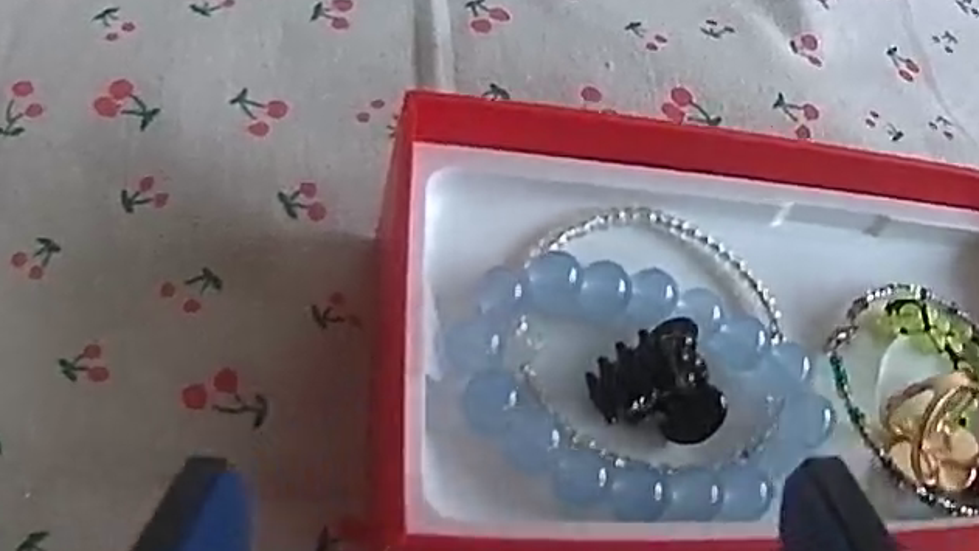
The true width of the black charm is 0.022 metres.
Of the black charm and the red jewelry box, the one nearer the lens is the black charm.
